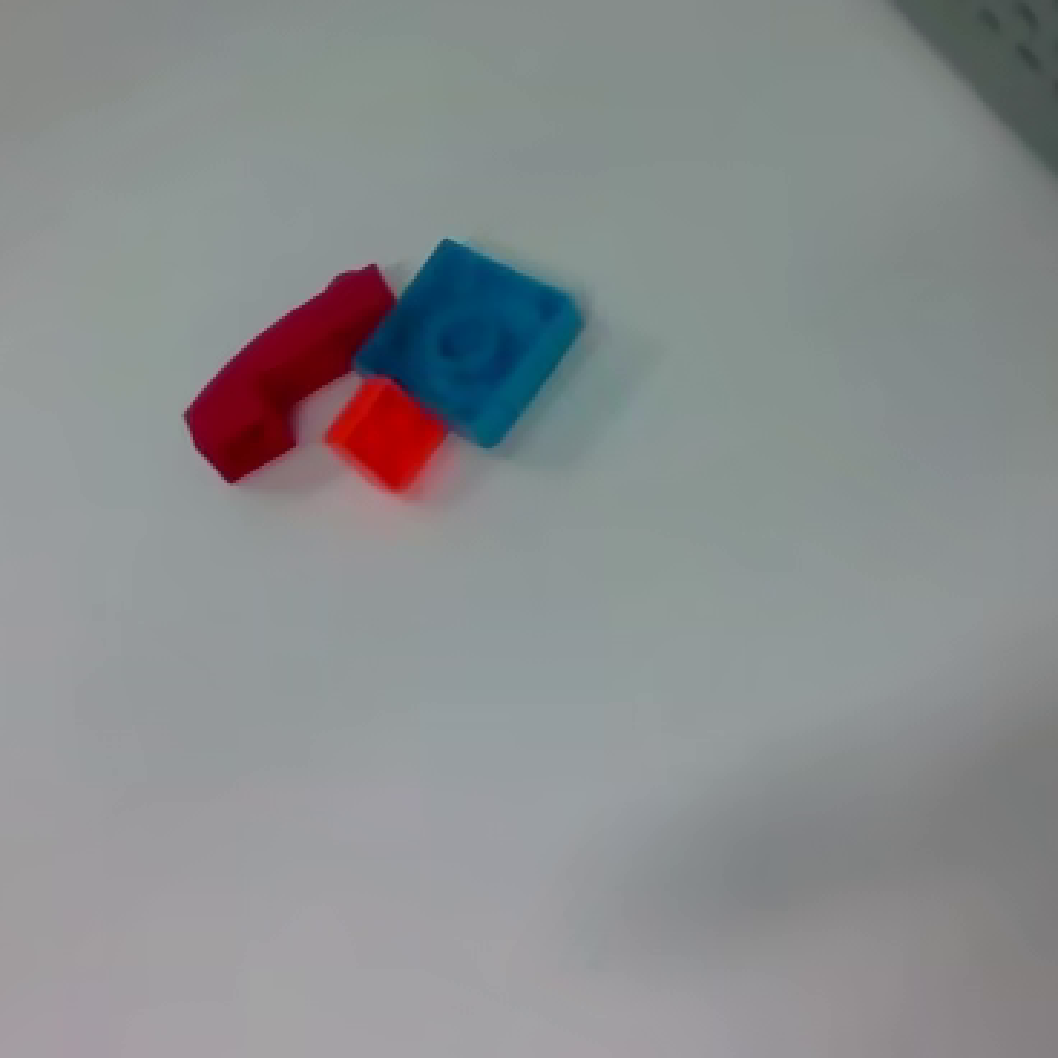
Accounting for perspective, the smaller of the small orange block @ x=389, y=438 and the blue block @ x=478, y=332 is the small orange block.
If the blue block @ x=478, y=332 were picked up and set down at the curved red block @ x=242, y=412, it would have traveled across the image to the left.
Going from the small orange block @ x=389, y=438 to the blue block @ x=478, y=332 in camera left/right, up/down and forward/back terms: 0.017 m right, 0.020 m up and 0.005 m forward.
